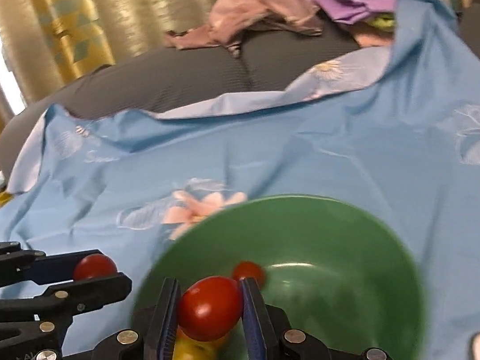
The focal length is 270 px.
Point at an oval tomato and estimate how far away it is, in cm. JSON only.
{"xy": [247, 270], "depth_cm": 25.1}
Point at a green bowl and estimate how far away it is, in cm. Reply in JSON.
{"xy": [343, 279], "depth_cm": 22.0}
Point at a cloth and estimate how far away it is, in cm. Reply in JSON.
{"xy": [259, 1], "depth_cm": 44.7}
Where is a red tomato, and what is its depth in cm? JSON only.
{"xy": [210, 308], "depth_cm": 10.3}
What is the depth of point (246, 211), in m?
0.242
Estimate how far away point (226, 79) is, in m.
0.549
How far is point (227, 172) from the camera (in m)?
0.414
